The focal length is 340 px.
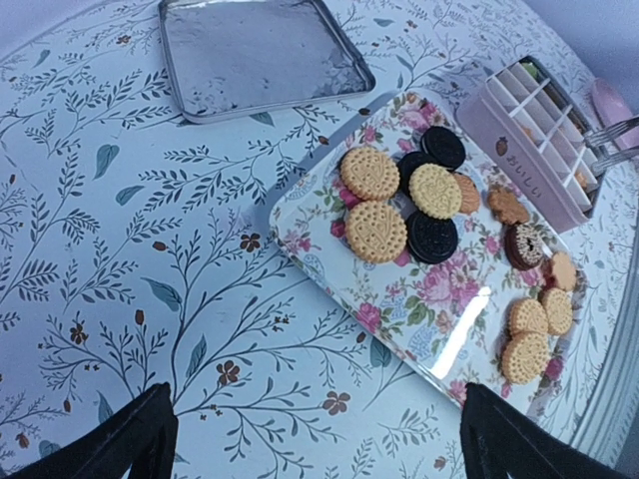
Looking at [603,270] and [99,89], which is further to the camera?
[603,270]

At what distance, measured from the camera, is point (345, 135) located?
285mm

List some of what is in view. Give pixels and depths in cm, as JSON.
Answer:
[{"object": "cloth", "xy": [319, 439], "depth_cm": 20.2}]

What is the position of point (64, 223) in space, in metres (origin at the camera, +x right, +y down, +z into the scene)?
(-0.184, -0.009, 0.202)

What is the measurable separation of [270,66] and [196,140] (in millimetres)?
105

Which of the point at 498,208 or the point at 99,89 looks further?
the point at 498,208

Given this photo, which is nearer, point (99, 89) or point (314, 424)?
point (314, 424)

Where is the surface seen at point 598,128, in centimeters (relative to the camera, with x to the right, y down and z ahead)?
(51.9, -19.7, 45.6)

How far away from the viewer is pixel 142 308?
201 mm

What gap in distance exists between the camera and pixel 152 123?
0.243 metres

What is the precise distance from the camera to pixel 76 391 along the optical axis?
170mm

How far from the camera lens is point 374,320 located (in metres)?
0.236

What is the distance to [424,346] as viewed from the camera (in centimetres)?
23.9

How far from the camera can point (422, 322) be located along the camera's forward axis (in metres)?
0.244

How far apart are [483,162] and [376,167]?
0.417 feet

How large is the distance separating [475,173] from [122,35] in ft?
1.258

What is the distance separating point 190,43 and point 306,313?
0.876 feet

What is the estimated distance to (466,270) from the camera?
0.268 metres
